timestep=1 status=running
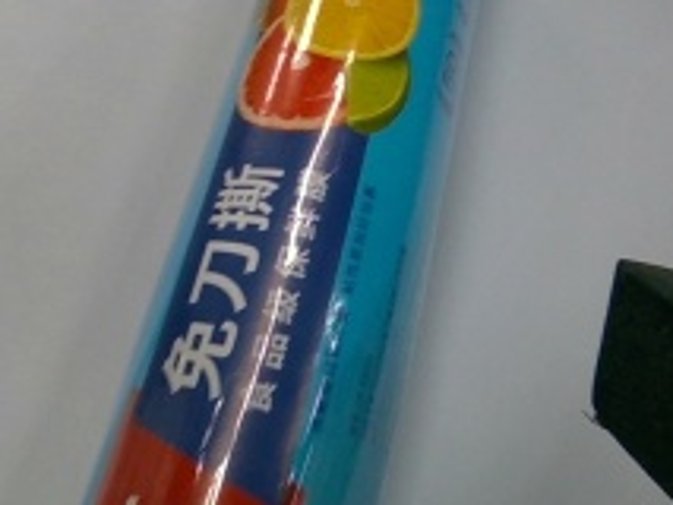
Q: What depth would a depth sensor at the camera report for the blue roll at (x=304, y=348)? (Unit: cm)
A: approx. 12.7 cm
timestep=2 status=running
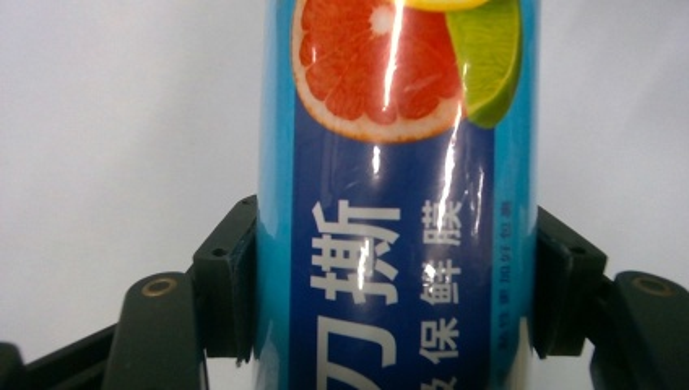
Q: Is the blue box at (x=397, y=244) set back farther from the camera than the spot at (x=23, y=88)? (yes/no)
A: no
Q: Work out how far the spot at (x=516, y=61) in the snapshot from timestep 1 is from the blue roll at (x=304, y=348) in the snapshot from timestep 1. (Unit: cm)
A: approx. 13.5 cm
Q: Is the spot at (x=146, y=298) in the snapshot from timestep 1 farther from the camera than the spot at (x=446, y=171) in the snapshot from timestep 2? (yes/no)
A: yes
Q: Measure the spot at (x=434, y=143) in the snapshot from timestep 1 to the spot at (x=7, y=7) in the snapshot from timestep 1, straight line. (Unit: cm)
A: approx. 16.7 cm
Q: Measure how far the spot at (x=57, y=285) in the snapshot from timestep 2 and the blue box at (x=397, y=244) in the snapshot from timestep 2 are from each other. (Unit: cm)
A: approx. 18.6 cm
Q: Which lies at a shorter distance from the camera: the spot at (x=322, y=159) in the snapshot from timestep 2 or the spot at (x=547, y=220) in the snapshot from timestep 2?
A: the spot at (x=322, y=159) in the snapshot from timestep 2
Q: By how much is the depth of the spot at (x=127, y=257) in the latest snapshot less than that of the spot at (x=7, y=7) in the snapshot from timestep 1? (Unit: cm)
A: 6.1 cm
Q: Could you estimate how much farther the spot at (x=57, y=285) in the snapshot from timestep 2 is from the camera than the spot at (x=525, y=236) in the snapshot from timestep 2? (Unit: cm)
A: approx. 10.3 cm
